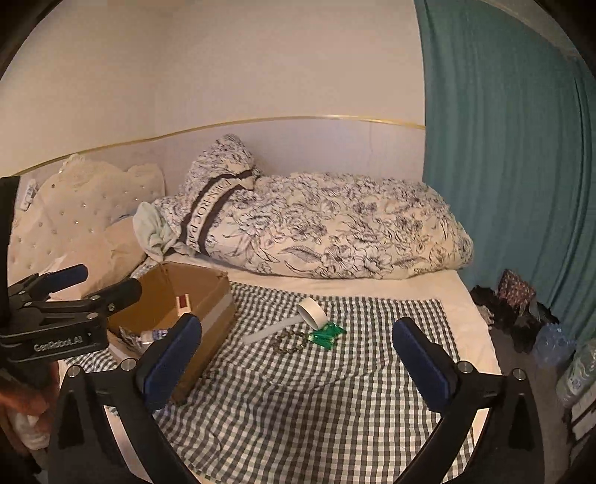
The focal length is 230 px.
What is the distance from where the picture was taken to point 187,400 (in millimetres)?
336

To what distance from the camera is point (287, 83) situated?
1.152 metres

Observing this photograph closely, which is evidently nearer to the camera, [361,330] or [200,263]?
[361,330]

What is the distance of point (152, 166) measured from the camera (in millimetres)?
1554

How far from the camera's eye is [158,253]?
83.9 cm

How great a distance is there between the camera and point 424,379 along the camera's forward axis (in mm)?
71

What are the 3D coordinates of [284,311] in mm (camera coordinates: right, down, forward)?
(-36, 162, 598)

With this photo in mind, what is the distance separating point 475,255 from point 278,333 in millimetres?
1539

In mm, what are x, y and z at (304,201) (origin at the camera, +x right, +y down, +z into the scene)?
(25, -180, 843)

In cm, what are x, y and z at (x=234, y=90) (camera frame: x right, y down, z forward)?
(-42.7, -108.1, 124.4)

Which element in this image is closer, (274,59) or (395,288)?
(395,288)

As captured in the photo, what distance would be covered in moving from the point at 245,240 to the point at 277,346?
1.210 feet

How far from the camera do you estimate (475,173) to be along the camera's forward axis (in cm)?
106.9

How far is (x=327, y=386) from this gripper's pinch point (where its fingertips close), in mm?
344

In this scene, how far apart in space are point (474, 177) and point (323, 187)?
1042 mm

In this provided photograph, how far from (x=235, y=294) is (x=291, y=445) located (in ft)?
1.514

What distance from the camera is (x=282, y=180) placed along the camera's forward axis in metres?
0.990

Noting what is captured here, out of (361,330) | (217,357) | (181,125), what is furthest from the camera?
(181,125)

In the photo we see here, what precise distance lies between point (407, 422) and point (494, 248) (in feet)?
5.202

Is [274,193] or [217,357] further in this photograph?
[274,193]

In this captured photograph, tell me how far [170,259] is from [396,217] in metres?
0.917

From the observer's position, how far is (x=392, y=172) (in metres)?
1.215

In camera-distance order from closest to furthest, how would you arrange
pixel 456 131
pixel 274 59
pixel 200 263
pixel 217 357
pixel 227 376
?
pixel 227 376 → pixel 217 357 → pixel 200 263 → pixel 456 131 → pixel 274 59

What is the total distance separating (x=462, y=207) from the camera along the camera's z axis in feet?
3.906

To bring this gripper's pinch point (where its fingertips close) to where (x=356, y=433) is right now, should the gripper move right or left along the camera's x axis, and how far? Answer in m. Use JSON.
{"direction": "right", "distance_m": 0.097}

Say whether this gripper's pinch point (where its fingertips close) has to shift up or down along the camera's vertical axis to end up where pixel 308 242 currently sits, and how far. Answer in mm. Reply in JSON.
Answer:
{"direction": "up", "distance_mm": 59}

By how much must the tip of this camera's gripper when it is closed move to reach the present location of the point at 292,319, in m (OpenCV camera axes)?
(-0.013, 0.138, 0.429)
